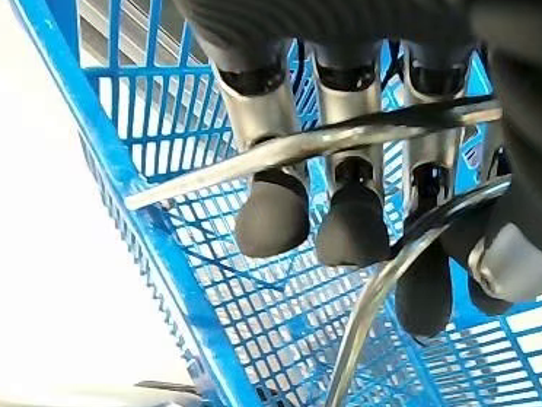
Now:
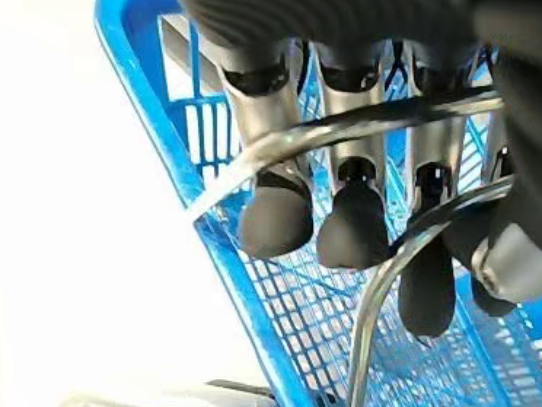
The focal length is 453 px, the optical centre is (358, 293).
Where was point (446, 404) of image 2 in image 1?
[377, 395]
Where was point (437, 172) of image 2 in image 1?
on the gripper
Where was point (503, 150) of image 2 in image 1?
on the gripper
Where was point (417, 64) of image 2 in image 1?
on the gripper
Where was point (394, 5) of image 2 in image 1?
on the gripper
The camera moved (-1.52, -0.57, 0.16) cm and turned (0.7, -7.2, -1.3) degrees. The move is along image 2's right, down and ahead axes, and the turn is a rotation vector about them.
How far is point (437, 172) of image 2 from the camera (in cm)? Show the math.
In image 1: it moves with the camera, so can't triangulate
Depth ≈ 13.7 cm
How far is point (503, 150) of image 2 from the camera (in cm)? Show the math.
In image 1: it moves with the camera, so can't triangulate
Depth ≈ 12.6 cm
